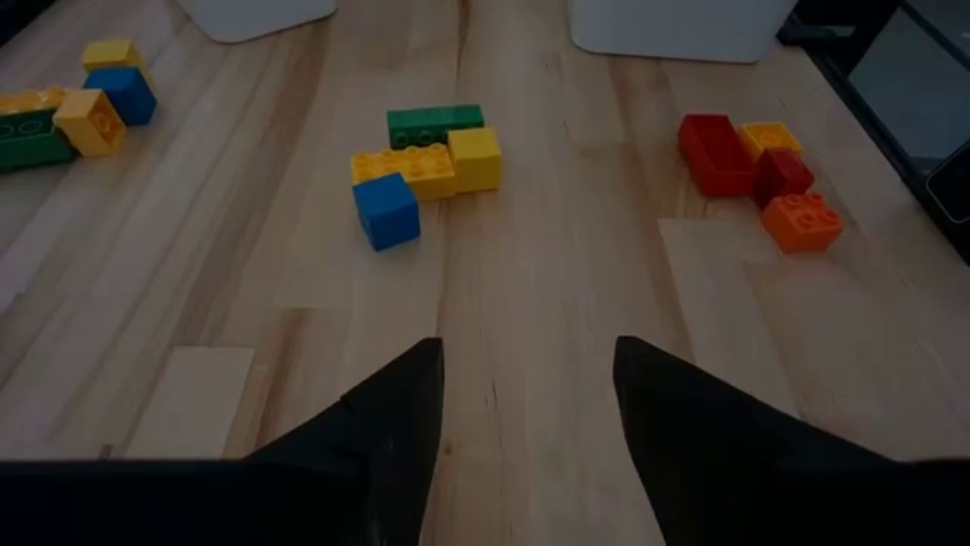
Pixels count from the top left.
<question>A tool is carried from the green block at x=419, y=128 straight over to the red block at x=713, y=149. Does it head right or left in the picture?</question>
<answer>right</answer>
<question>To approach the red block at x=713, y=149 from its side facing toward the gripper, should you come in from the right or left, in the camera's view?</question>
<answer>left</answer>
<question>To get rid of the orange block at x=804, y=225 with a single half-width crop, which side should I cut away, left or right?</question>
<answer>right</answer>
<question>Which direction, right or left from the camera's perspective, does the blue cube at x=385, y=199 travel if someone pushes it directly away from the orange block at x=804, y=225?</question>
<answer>left</answer>
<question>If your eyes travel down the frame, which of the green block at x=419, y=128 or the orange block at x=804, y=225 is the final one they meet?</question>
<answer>the orange block</answer>
